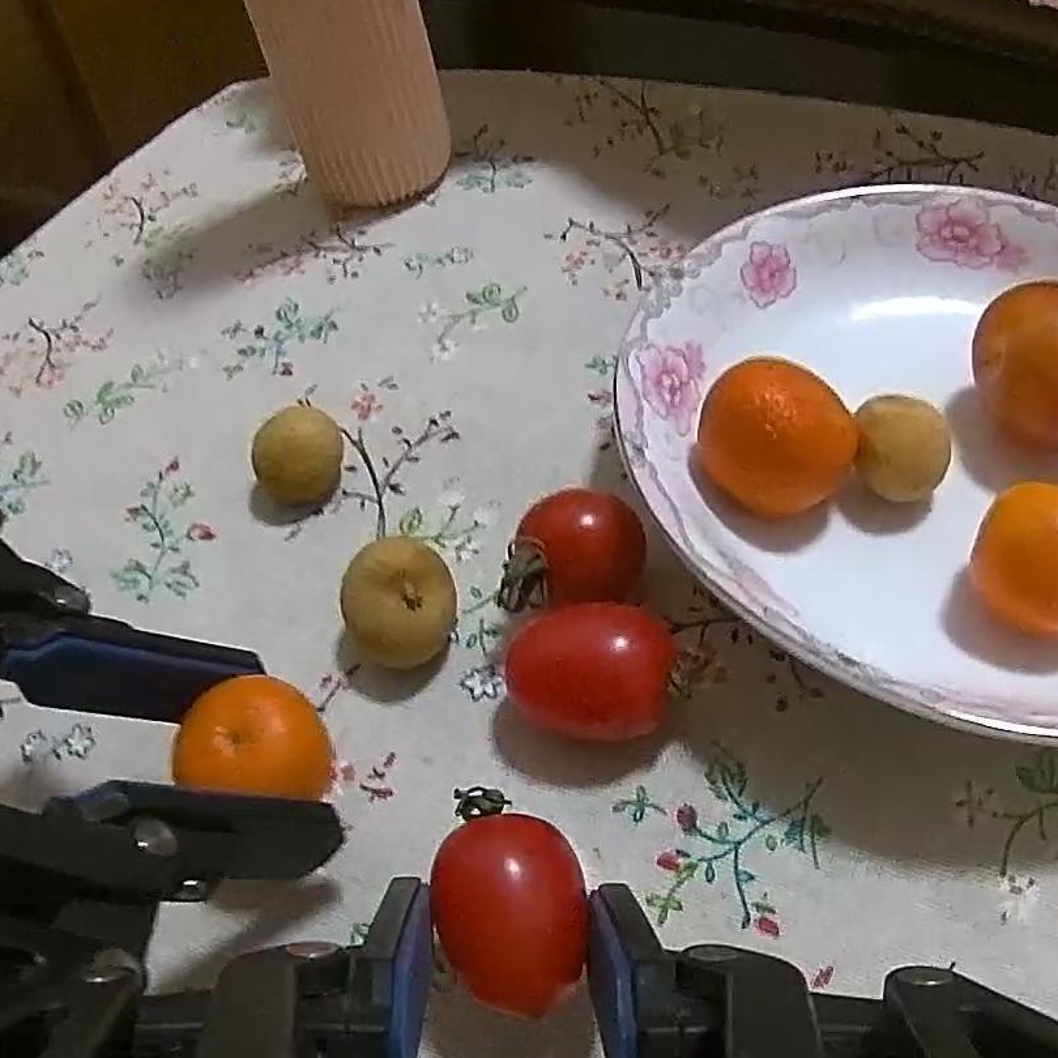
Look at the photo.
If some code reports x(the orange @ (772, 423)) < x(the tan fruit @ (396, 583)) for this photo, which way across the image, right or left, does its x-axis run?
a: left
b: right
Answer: a
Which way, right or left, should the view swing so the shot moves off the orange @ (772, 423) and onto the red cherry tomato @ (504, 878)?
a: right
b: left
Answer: b
